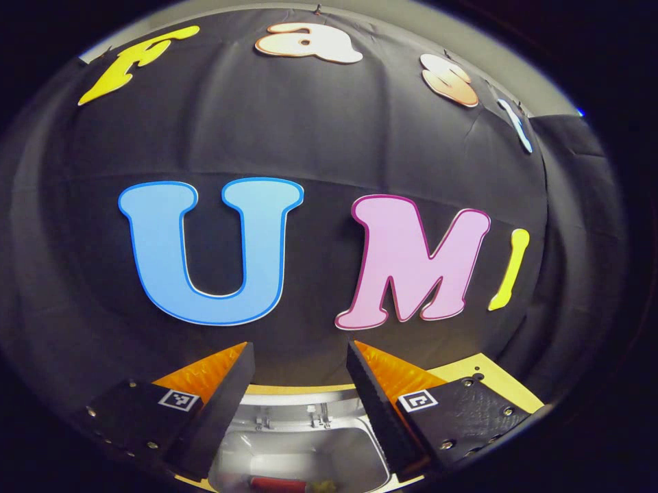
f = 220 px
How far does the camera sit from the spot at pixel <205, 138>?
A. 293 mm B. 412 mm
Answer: A
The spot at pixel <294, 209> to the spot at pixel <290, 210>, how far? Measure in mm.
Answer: 6 mm
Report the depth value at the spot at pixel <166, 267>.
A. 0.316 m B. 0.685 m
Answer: A
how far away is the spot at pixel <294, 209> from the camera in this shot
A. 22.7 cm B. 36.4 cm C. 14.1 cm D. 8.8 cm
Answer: B
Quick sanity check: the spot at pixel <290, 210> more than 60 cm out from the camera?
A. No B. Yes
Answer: A
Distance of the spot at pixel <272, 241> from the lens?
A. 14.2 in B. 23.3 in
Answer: A
